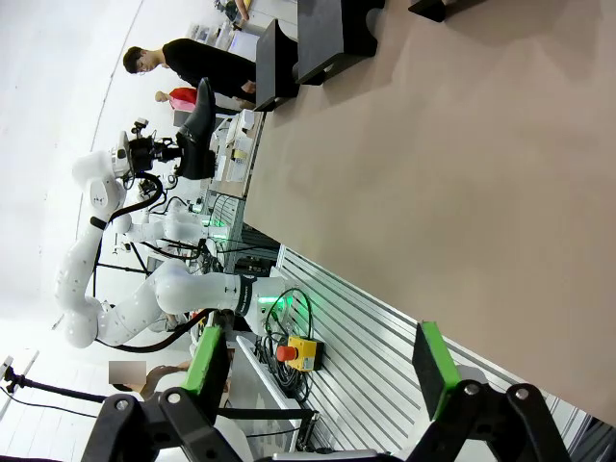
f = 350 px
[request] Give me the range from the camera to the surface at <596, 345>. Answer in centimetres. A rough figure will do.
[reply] ~18 centimetres
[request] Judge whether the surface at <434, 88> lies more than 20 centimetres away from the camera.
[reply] yep
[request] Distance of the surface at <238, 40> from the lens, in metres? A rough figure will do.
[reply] ~3.64 metres
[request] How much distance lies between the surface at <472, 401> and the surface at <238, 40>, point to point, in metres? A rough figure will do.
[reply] ~4.38 metres
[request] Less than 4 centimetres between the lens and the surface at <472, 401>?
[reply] nope
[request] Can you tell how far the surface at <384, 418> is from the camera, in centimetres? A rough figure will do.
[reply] ~57 centimetres
